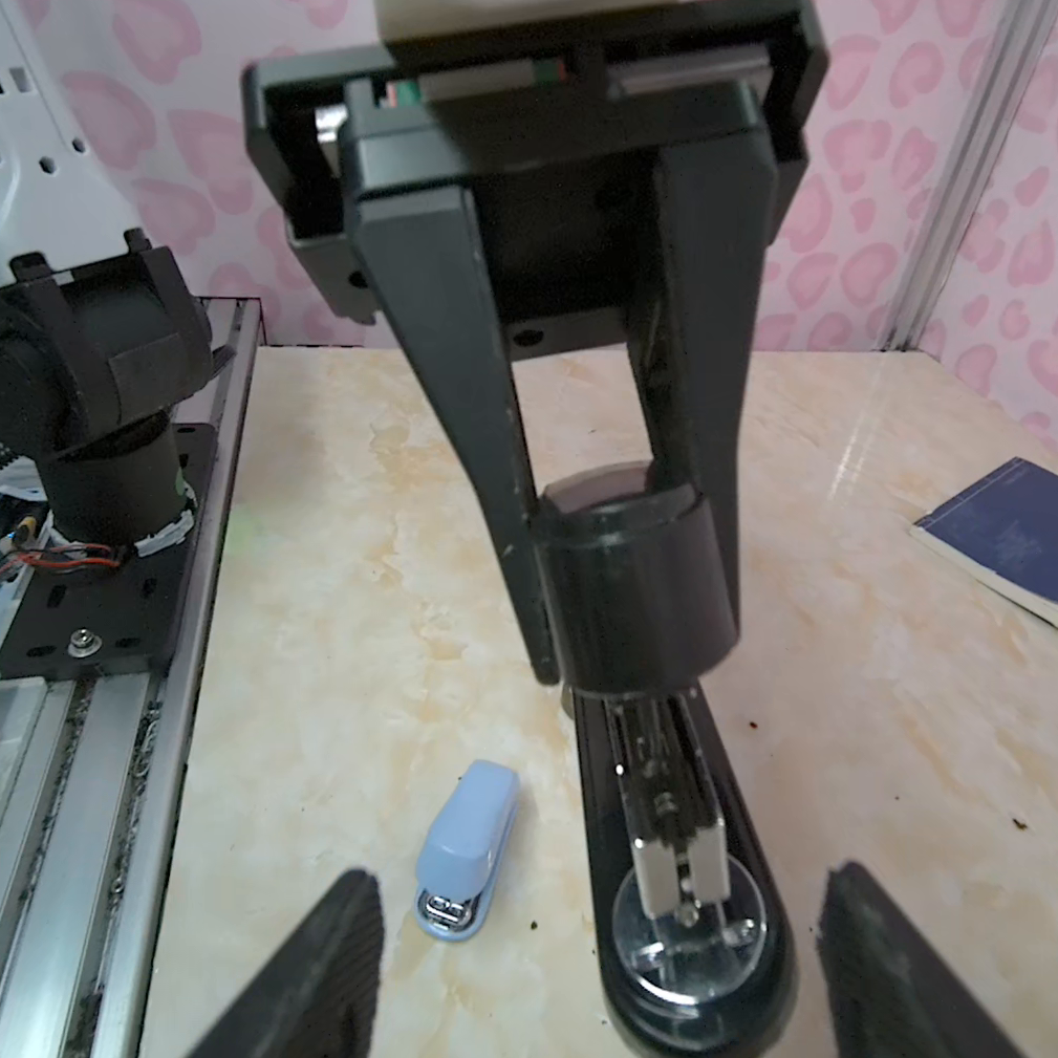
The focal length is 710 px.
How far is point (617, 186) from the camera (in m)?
0.12
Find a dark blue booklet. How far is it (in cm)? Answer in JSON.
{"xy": [1046, 545], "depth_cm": 51.4}
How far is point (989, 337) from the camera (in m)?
0.78
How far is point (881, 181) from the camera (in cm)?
77.5
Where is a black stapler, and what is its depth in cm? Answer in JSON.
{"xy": [671, 853], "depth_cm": 11.3}
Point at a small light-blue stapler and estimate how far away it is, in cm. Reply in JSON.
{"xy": [467, 842], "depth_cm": 25.9}
